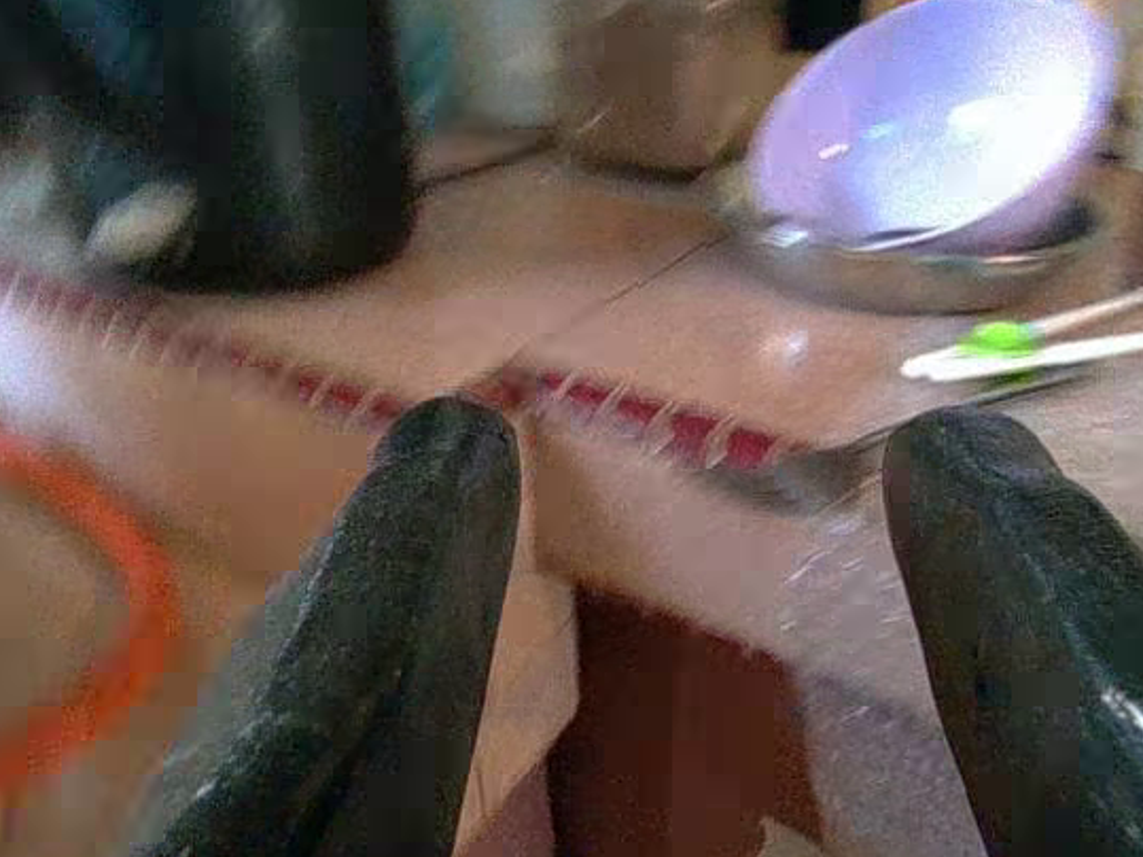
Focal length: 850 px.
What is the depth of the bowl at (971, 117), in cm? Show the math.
True size: about 14.5 cm
Endpoints: (771, 107), (1101, 124)
Apparent size = sqrt((1101 - 771)^2 + (124 - 107)^2) = 330 px
Depth = focal length * true size / apparent size = 850 * 14.5 / 330 = 37.3 cm
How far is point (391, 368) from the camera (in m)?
0.303
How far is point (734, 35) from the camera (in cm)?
48.5
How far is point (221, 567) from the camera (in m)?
0.362
